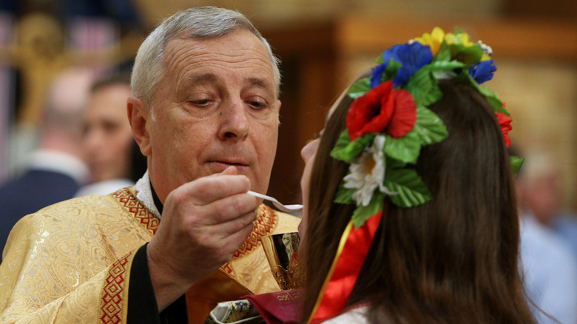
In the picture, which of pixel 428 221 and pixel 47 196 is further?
pixel 47 196

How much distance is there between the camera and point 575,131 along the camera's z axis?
15.8 m

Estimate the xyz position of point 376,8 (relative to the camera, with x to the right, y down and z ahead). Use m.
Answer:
(0.99, -1.71, 16.39)

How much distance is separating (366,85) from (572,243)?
9282 mm

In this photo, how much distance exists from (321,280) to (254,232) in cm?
179

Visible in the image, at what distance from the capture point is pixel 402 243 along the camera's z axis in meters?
3.35

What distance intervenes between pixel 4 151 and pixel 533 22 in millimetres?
5441

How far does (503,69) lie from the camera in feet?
48.5

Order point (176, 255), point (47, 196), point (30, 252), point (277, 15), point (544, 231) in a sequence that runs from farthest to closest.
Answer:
point (277, 15) > point (544, 231) > point (47, 196) > point (30, 252) > point (176, 255)

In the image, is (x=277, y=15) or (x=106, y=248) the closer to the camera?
(x=106, y=248)

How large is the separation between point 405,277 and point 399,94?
44 cm

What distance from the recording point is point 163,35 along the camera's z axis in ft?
16.5

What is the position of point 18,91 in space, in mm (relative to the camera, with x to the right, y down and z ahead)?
(-2473, -646, 13445)

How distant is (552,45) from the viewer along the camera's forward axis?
589 inches

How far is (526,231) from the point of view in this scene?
8945 millimetres

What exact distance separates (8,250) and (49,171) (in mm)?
3424

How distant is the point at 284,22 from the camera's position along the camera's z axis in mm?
15414

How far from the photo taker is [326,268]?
139 inches

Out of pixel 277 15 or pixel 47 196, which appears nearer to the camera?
pixel 47 196

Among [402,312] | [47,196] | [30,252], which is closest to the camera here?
[402,312]

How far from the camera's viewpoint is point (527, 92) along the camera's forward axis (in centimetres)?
1521

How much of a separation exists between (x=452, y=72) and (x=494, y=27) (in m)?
11.0

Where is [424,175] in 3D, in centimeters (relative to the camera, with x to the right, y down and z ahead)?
(31, 3, 336)
